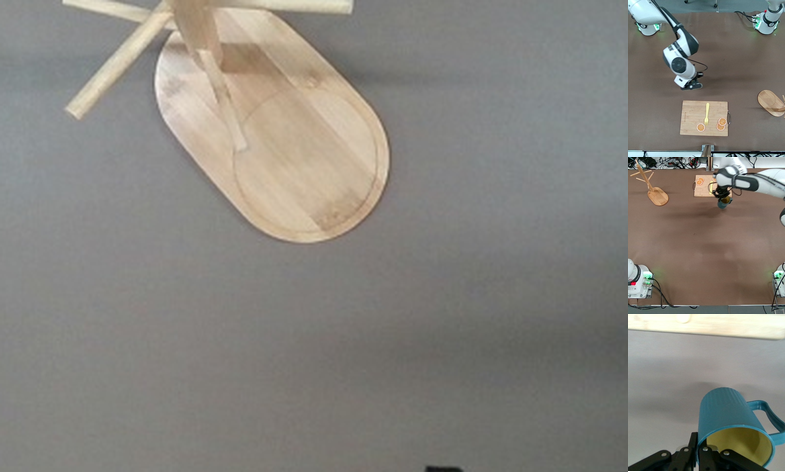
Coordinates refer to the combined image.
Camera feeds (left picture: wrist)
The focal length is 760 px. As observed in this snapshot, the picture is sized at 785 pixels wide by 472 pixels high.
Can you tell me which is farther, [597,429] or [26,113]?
[597,429]

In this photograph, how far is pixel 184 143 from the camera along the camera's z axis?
2.039ft

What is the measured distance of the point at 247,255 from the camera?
0.641m

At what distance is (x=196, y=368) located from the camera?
0.645 metres

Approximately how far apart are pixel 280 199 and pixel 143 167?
0.118 metres

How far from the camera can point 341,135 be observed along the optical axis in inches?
24.91

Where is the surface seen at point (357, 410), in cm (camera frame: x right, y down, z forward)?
(3.5, 15.0, 66.1)

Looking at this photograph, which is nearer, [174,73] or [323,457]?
[174,73]

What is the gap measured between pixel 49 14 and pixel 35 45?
28 millimetres

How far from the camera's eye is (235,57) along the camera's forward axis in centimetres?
61.9

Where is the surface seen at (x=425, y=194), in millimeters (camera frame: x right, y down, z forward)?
(92, -35, 652)

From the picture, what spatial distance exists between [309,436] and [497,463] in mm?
165

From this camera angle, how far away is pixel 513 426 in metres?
0.675

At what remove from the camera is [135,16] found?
50.7 cm

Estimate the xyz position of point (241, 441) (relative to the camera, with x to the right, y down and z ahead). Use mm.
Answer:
(-64, 177, 654)

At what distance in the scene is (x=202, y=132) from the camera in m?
0.622

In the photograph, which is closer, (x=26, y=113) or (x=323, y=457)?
(x=26, y=113)

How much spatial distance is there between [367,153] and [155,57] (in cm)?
19.3

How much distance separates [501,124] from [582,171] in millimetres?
80

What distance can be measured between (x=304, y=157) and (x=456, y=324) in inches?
7.62

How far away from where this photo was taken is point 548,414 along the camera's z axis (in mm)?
677
